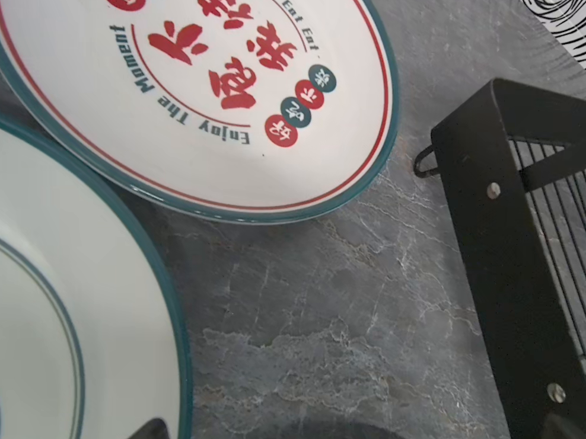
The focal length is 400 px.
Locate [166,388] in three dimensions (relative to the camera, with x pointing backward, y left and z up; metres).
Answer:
(-0.158, 0.044, -0.058)

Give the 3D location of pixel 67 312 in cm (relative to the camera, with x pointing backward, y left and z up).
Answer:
(-16.0, 7.9, -3.1)

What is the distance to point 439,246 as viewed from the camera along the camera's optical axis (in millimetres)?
246

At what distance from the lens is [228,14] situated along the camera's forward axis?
0.760ft

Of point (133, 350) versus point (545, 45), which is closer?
point (133, 350)

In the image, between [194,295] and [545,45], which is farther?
[545,45]

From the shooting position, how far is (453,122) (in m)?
0.229

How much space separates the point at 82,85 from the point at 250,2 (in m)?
0.108

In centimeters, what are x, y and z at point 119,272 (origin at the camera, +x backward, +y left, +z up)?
(-16.5, 6.3, -1.9)

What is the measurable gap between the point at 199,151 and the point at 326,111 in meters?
0.081

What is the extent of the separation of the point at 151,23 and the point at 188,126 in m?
0.055

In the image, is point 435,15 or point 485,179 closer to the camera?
point 485,179

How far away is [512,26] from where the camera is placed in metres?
0.376

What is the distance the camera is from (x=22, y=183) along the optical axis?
16.2cm

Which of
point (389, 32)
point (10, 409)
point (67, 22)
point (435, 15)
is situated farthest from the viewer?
point (435, 15)

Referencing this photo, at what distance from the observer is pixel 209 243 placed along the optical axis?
192mm

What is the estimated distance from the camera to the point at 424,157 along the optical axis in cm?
26.1

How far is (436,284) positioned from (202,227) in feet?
0.461

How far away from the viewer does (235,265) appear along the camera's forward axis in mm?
193

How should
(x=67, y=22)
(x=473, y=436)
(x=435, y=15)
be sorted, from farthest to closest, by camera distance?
1. (x=435, y=15)
2. (x=473, y=436)
3. (x=67, y=22)

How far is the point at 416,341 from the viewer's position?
0.714 feet

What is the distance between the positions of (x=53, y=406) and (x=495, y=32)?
0.417 meters

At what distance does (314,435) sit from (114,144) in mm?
146
